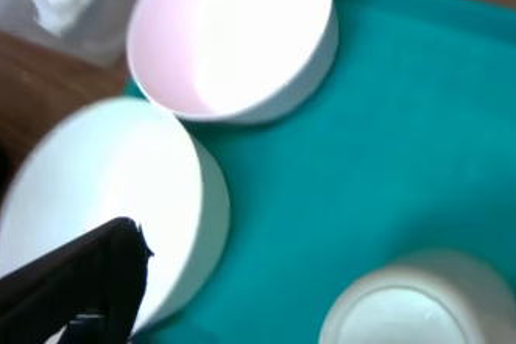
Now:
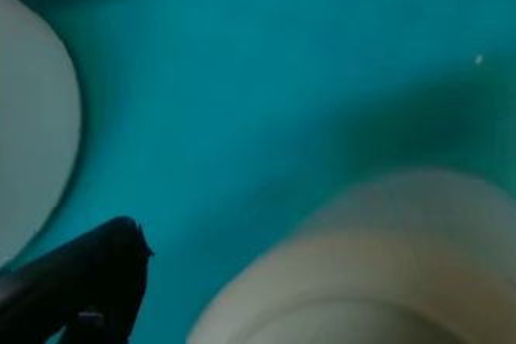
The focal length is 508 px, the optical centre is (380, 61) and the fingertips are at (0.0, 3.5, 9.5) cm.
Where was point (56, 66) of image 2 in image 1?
[217, 177]
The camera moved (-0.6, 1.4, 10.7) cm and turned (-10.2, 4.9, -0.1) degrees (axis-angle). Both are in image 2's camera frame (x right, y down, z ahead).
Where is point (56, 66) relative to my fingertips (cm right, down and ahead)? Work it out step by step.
In image 1: (217, 177)
Lens distortion: small
With the camera's turn undone = (217, 177) rotated by (10.2, -4.9, 0.1) degrees = (172, 86)
Shift in x = 172 − 56 = 116 px
Pixels from centre = 172 − 380 = -208 px
Depth = (focal length × move right − pixels from centre × move ahead) / shift = (508 × (-0.6) − (-208) × 10.7) / 116 = (-304.8 − (-2225.6)) / 116 = 1920.8 / 116 = 16.6 cm
Right of the camera = (x − centre x) × depth / focal length = (56 − 380) × 16.6 / 508 = -10.6 cm
Down from the camera = (y − centre y) × depth / focal length = (66 − 61) × 16.6 / 508 = 0.2 cm
From the fingertips = (right, down, depth) − fingertips = (-10.6, 0.2, 16.6) − (0.0, 3.5, 9.5) = (-10.6, -3.3, 7.1) cm
Is that point where the fingertips would close? no
